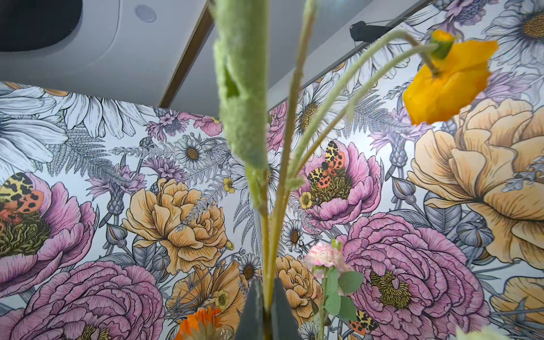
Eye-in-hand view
- the spot at <47, 97> depth (from camera): 509 mm
- camera depth of the spot at <133, 294>: 557 mm
- the spot at <144, 291> depth from viewpoint: 575 mm
- distance between the spot at <47, 97> and the spot at <405, 215>: 986 mm
